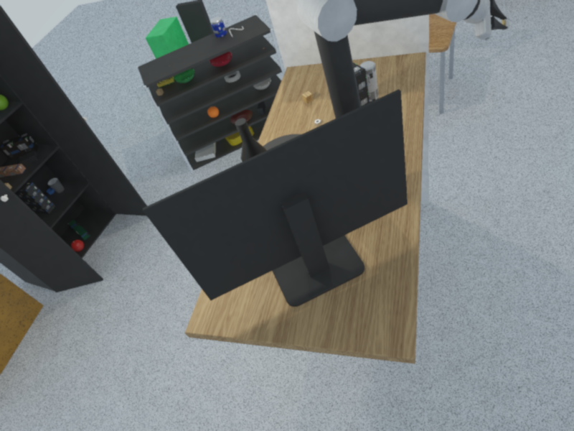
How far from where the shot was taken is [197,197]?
0.834 m

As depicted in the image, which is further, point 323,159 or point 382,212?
point 382,212

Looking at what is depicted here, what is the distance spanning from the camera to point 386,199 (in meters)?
1.053

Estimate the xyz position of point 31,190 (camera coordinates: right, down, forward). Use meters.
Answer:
(-1.458, -0.141, 2.437)

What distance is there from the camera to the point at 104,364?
2.152 meters

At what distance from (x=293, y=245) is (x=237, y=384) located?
113.7 cm

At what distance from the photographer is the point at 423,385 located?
171.9 centimetres

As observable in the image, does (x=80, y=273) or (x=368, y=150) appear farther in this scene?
(x=80, y=273)

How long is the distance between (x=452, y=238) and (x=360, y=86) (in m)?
1.057

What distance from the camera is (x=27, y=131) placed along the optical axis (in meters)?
2.446

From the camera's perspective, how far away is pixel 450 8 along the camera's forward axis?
926 mm

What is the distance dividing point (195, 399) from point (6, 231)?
1261mm

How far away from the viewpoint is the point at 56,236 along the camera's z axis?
7.256ft

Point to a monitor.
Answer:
(291, 207)

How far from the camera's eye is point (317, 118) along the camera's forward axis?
61.09 inches

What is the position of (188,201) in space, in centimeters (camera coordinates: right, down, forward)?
(-19.2, -2.7, 83.1)

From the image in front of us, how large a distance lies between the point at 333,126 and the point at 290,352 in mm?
1364

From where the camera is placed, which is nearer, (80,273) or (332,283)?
(332,283)

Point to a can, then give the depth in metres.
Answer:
[371,80], 1.468 metres
